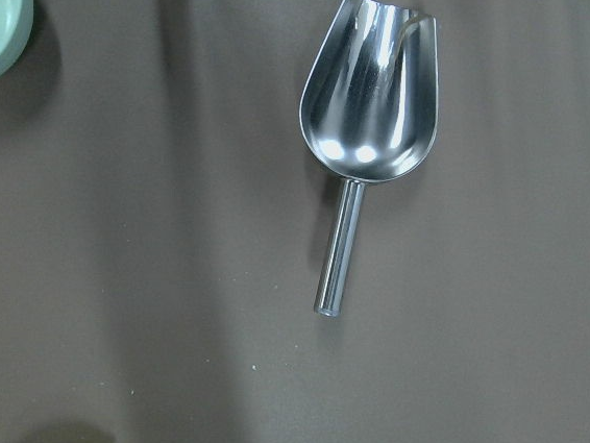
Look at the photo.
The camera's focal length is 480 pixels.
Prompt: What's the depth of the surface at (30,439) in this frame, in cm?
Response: approximately 38 cm

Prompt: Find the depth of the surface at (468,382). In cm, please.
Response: approximately 38 cm

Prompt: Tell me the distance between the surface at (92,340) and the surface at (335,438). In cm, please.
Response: approximately 21 cm

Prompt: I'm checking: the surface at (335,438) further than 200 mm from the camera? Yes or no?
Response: yes

